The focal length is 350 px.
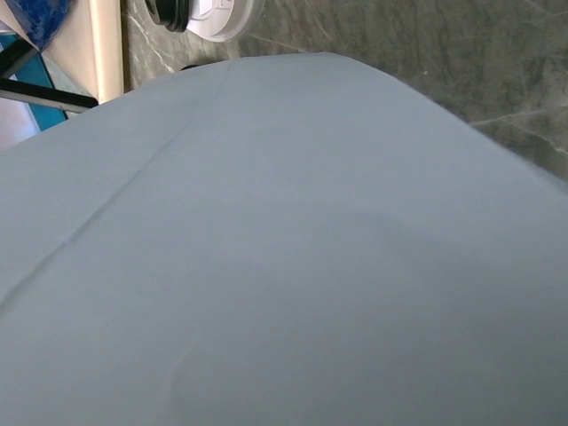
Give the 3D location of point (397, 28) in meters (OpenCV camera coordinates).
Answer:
(0.066, -0.108, 0.199)

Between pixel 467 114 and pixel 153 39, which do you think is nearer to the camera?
pixel 467 114

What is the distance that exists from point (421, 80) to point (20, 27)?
1.472 feet

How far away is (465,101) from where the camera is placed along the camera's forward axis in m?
0.193

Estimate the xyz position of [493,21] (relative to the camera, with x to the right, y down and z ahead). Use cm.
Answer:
(10.4, -9.6, 17.0)

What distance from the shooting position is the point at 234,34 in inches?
10.24

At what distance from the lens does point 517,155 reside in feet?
0.620

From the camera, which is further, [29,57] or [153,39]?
[29,57]

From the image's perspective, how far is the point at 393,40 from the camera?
203 mm

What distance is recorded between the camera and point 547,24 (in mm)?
159

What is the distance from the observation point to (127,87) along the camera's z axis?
0.400 meters

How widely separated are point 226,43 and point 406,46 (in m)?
0.151

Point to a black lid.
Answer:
(178, 11)

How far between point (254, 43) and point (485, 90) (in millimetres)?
168

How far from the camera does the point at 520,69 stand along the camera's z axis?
0.172 metres

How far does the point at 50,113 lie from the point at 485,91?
60.7 centimetres

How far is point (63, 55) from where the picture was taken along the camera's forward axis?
0.404m
